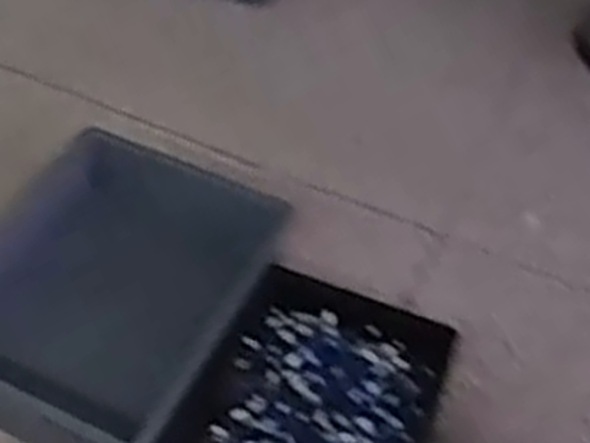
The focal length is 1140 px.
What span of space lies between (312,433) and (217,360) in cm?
18.7

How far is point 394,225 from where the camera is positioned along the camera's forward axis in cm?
219.4

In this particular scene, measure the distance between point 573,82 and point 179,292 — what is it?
125.8 centimetres

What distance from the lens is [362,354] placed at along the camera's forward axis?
1.944 meters

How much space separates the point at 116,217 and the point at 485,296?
0.740m

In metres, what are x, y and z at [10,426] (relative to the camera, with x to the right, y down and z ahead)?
(-0.433, 0.316, 1.700)

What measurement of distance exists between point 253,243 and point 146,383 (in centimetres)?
33.3

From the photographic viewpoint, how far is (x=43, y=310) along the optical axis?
6.415 feet

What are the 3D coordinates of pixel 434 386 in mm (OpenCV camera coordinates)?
(223, 272, 1960)

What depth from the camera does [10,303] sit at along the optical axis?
1.952 m

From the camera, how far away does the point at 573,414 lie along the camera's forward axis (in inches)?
79.07

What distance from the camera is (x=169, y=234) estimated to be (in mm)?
2072

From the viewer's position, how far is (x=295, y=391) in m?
1.855

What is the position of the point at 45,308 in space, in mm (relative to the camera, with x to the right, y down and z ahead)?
(-436, 153, 1962)

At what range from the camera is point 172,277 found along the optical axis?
2025 mm

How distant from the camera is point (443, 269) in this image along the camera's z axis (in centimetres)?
233.0

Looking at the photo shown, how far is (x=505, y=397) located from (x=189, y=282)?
558 millimetres

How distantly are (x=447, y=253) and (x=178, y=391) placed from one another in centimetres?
76.1
